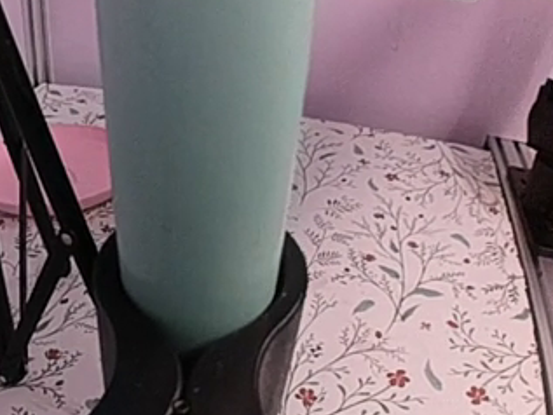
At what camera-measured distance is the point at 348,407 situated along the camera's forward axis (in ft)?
1.300

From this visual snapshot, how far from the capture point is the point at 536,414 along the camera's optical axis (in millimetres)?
402

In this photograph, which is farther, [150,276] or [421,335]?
[421,335]

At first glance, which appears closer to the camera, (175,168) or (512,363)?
(175,168)

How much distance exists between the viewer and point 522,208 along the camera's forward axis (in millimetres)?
663

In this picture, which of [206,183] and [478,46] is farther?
[478,46]

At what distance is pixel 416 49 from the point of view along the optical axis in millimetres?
815

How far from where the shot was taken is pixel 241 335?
108mm

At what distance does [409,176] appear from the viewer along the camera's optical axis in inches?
28.08

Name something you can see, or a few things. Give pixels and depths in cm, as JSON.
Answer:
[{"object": "microphone", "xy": [203, 75], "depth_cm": 7.8}]

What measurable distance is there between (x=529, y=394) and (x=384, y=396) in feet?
0.392

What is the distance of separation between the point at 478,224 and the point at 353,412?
32.0 cm

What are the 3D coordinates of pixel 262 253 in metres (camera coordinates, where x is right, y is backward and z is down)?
(-0.002, -0.103, 0.008)

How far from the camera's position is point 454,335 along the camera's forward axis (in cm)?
47.3

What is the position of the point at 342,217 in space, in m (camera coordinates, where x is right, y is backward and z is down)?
(0.069, -0.616, 0.010)

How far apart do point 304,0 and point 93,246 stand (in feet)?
0.764

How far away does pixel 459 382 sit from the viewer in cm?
42.6

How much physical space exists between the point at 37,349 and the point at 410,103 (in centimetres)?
63.6
